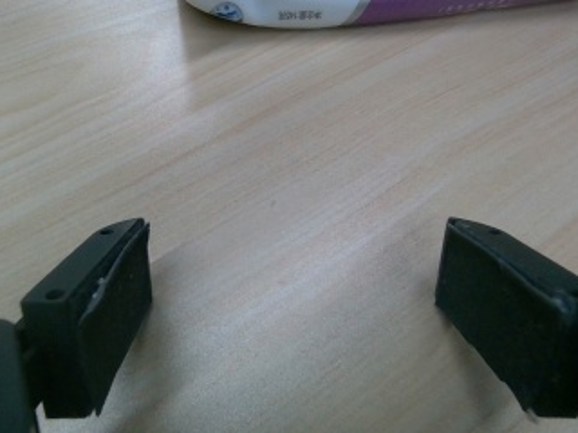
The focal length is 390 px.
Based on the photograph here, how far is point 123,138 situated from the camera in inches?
5.02

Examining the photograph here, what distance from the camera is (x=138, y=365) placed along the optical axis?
0.094m

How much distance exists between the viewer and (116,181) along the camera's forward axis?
0.392ft

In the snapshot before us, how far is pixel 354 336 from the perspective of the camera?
102mm

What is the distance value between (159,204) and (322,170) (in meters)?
0.052

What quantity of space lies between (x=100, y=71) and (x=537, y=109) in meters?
0.160

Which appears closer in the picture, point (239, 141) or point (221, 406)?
point (221, 406)

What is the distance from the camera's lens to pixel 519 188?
0.128 metres

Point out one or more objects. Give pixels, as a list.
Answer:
- tube (344,9)

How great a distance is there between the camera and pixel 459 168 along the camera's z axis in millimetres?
130

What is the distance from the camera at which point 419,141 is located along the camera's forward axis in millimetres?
135

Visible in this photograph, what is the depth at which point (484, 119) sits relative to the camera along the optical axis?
14.2 centimetres

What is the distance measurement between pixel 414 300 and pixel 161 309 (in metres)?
0.067

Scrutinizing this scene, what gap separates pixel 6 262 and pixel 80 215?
24 mm

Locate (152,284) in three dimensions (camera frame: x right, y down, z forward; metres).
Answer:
(-0.037, 0.018, 0.103)

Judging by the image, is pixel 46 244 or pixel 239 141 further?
pixel 239 141

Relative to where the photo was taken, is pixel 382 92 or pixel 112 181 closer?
pixel 112 181

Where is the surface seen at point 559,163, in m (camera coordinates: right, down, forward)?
(0.087, -0.017, 0.134)
